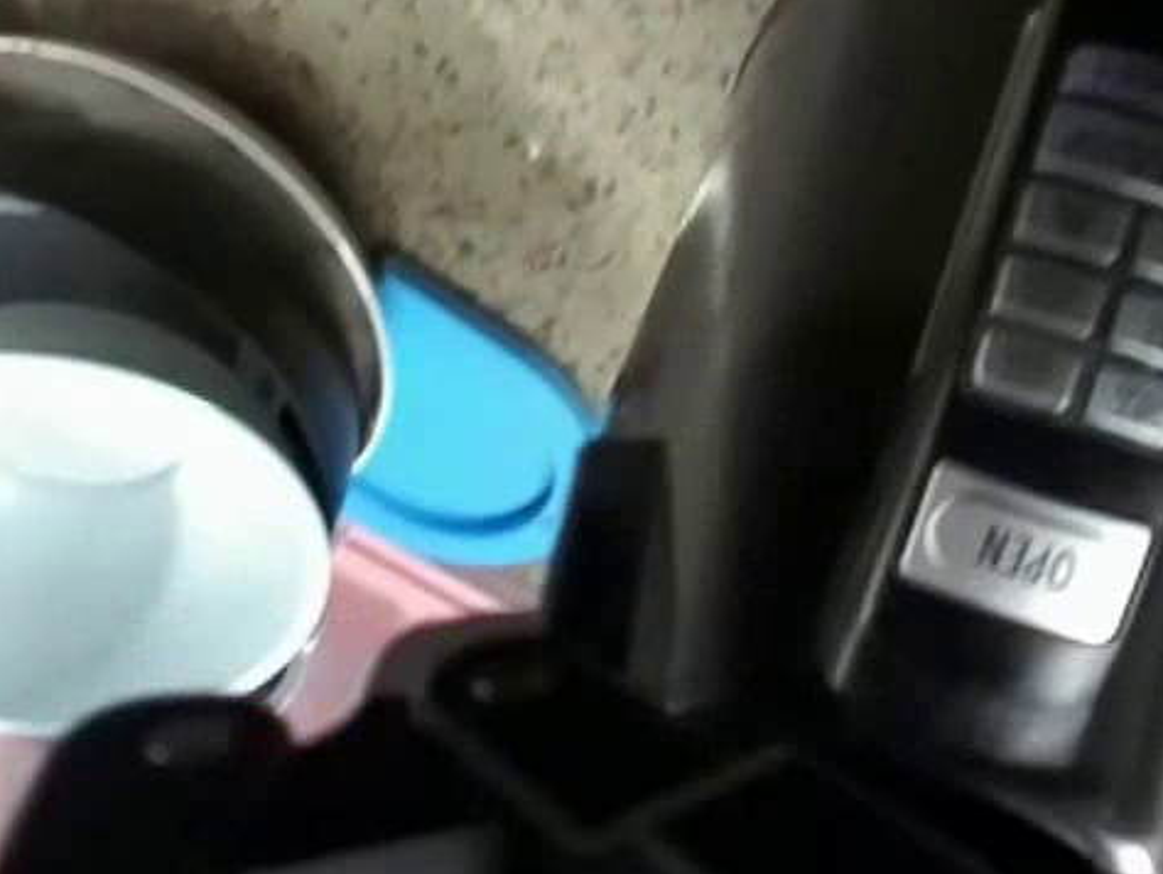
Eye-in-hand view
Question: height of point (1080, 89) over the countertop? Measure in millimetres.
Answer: 190

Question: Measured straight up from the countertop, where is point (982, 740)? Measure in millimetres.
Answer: 239

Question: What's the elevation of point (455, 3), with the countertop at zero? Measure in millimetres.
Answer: 0

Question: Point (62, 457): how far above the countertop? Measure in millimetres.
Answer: 55

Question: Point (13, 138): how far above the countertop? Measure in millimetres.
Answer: 42

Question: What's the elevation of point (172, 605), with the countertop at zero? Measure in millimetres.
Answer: 75

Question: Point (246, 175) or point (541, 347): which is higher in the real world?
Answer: point (246, 175)

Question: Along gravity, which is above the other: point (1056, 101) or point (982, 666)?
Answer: point (982, 666)

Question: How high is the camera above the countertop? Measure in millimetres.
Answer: 395

